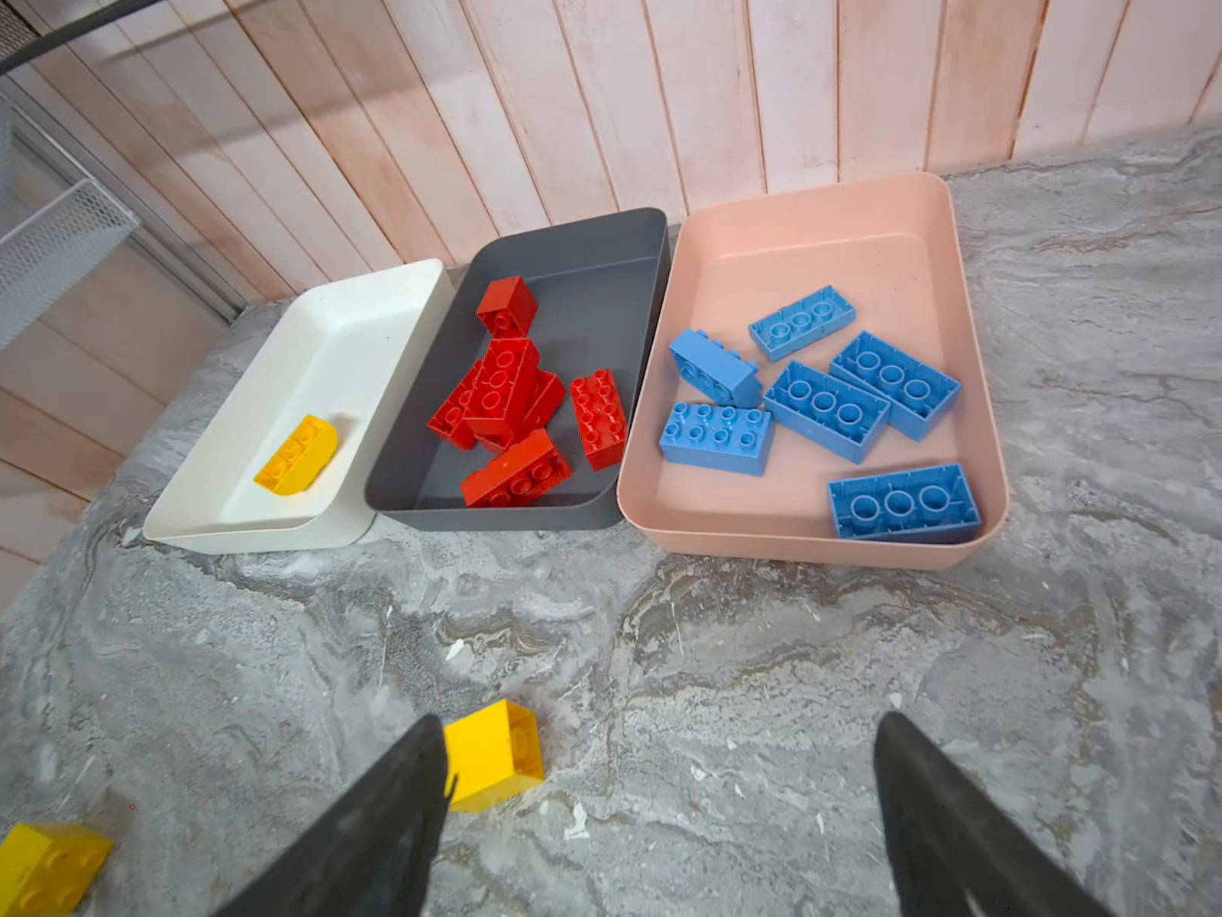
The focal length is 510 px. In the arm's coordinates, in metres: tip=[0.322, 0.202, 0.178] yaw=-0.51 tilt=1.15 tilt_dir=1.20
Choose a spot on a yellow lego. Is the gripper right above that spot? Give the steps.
Yellow lego: at (492, 743)
Going straight down, the gripper lands at: (768, 816)
Offset right in the picture ≈ -0.117 m
Offset up in the picture ≈ 0.027 m
Picture right, in the arm's axes = (cos(yaw), sin(yaw)) = (cos(-0.51), sin(-0.51)) = (0.873, -0.488)
Picture up, in the arm's axes = (-sin(yaw), cos(yaw)) = (0.488, 0.873)
Move = offset right × picture right + offset up × picture up = -0.117 × (0.873, -0.488) + 0.027 × (0.488, 0.873) = (-0.089, 0.081) m
New position = tip + move = (0.322, 0.202) + (-0.089, 0.081) = (0.233, 0.283) m
Distance to move = √((-0.089)² + 0.081²) = 0.120 m
Lined up (within 0.02 m)? 0.120 ≥ 0.02, so no
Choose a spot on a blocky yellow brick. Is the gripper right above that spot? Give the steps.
Blocky yellow brick: at (308, 447)
Going straight down, the gripper lands at: (768, 816)
Offset right in the picture ≈ -0.329 m
Offset up in the picture ≈ 0.239 m
Picture right, in the arm's axes = (cos(yaw), sin(yaw)) = (cos(-0.51), sin(-0.51)) = (0.873, -0.488)
Picture up, in the arm's axes = (-sin(yaw), cos(yaw)) = (0.488, 0.873)
Move = offset right × picture right + offset up × picture up = -0.329 × (0.873, -0.488) + 0.239 × (0.488, 0.873) = (-0.171, 0.369) m
New position = tip + move = (0.322, 0.202) + (-0.171, 0.369) = (0.151, 0.571) m
Distance to move = √((-0.171)² + 0.369²) = 0.407 m
Lined up (within 0.02 m)? 0.407 ≥ 0.02, so no
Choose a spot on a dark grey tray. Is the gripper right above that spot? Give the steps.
Dark grey tray: at (594, 265)
Going straight down, the gripper lands at: (768, 816)
Offset right in the picture ≈ -0.102 m
Offset up in the picture ≈ 0.399 m
Picture right, in the arm's axes = (cos(yaw), sin(yaw)) = (cos(-0.51), sin(-0.51)) = (0.873, -0.488)
Picture up, in the arm's axes = (-sin(yaw), cos(yaw)) = (0.488, 0.873)
Move = offset right × picture right + offset up × picture up = -0.102 × (0.873, -0.488) + 0.399 × (0.488, 0.873) = (0.106, 0.398) m
New position = tip + move = (0.322, 0.202) + (0.106, 0.398) = (0.428, 0.600) m
Distance to move = √(0.106² + 0.398²) = 0.412 m
Lined up (within 0.02 m)? 0.412 ≥ 0.02, so no
